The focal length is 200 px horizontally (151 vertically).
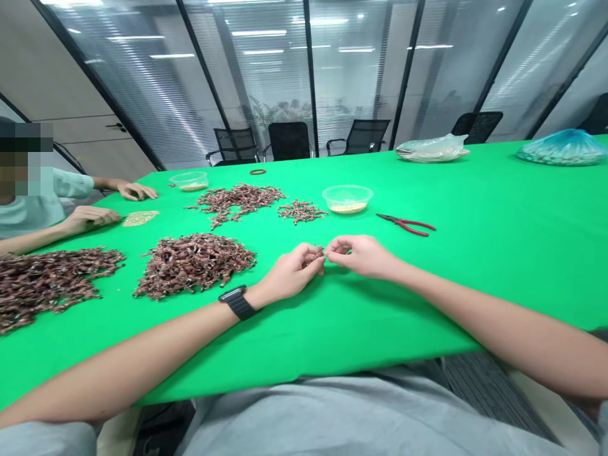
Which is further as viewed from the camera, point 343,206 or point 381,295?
point 343,206

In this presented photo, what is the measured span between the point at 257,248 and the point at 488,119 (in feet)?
7.00

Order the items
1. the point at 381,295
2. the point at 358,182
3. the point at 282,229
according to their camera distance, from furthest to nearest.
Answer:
1. the point at 358,182
2. the point at 282,229
3. the point at 381,295

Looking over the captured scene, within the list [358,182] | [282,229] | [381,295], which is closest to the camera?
[381,295]

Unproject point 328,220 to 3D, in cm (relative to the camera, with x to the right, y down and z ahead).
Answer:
(6.6, -2.7, 53.1)

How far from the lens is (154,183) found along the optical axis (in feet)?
3.19

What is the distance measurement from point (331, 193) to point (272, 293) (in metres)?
0.40

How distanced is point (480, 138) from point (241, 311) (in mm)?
2262

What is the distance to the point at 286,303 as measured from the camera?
318 millimetres

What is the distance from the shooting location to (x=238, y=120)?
10.663ft

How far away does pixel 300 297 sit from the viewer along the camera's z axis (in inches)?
12.82

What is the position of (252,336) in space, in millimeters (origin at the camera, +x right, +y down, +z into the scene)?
(-71, 198, 278)

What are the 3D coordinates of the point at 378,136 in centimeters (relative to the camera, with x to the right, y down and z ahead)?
(81.1, -132.3, 212.5)

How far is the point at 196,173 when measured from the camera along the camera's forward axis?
836 millimetres

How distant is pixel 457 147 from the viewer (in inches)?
33.06

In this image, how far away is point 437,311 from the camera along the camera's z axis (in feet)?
0.93

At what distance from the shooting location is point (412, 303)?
29.7 cm

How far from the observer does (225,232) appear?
0.54 meters

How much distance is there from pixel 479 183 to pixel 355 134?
1.92 metres

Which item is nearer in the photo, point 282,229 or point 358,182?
point 282,229

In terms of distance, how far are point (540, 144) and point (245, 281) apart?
1271 millimetres

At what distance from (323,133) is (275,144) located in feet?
8.26
